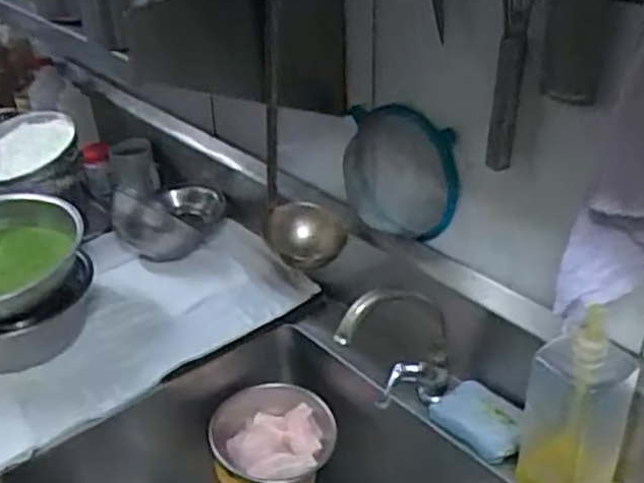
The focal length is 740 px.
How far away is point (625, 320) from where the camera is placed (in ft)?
2.610

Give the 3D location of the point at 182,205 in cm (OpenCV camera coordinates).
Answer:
(-27.7, -7.1, 146.7)

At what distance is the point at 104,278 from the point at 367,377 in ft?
1.736

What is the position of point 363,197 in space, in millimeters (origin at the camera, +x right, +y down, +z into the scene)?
(60, -63, 1085)

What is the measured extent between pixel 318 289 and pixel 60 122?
1.984ft

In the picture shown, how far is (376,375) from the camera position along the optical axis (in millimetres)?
1048

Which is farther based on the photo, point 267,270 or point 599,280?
point 267,270

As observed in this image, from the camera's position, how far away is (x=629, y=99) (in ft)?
2.314

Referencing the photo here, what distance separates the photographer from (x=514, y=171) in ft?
2.920

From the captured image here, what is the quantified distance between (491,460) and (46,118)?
3.472 ft

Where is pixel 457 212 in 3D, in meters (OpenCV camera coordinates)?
(0.179, -0.039, 0.997)

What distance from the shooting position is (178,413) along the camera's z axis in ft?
3.830

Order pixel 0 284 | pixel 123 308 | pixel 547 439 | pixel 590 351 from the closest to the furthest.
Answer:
pixel 590 351 → pixel 547 439 → pixel 0 284 → pixel 123 308

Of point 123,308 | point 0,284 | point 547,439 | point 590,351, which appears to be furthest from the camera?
point 123,308

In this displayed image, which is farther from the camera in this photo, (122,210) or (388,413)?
(122,210)

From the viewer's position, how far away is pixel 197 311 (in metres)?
1.213

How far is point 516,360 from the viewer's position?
3.328ft

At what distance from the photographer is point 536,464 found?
864 mm

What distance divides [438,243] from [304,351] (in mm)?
281

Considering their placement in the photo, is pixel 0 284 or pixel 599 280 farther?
pixel 0 284

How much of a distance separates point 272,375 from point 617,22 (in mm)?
704

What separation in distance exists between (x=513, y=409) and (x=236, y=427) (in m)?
0.429

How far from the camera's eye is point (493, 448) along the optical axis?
0.910 meters
